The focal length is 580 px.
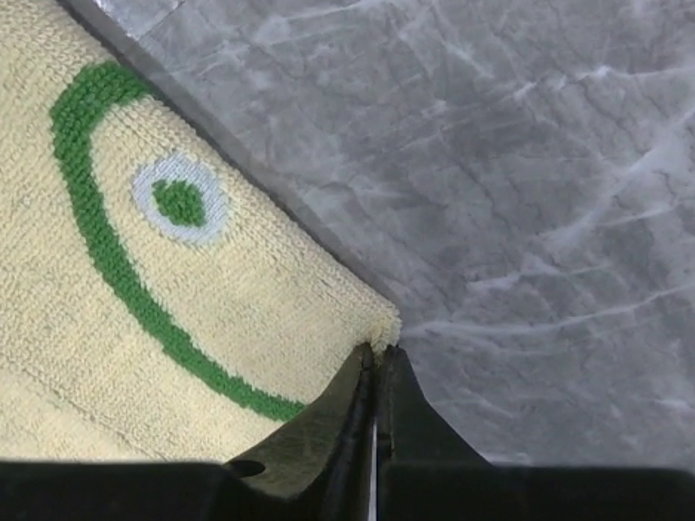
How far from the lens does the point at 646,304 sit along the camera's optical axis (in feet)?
0.468

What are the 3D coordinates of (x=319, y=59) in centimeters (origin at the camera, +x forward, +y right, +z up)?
(12.1, -0.5, 4.1)

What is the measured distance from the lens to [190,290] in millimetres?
138

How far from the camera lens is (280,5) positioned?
0.385 ft

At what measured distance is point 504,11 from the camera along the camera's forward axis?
4.55 inches

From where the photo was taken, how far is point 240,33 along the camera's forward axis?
12.0cm

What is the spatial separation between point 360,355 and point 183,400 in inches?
2.03

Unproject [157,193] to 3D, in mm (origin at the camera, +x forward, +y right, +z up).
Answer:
(129, -40, 14)

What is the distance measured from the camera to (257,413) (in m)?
0.153

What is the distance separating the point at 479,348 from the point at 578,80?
0.069 m

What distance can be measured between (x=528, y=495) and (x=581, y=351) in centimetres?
12.9

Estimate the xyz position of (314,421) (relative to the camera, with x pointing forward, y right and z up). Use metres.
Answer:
(0.093, -0.005, -0.026)

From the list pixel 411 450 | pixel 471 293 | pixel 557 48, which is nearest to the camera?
pixel 411 450

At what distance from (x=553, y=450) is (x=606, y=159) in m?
0.087

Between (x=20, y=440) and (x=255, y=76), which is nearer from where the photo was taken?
(x=255, y=76)

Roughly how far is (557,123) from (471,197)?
0.024m

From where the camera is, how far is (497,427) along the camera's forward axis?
16.1 cm

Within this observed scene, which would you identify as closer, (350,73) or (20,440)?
(350,73)

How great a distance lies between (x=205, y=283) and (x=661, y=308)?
11.4cm

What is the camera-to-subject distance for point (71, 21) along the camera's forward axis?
117mm

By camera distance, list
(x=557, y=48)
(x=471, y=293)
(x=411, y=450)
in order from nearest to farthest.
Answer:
(x=411, y=450) → (x=557, y=48) → (x=471, y=293)

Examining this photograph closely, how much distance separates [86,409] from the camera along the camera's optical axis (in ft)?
0.498
